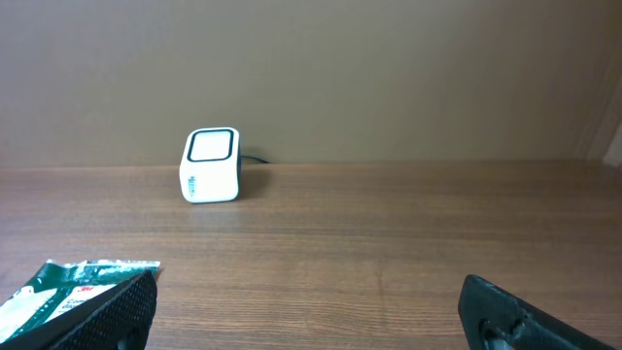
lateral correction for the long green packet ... left
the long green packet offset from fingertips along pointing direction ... 7.6 inches
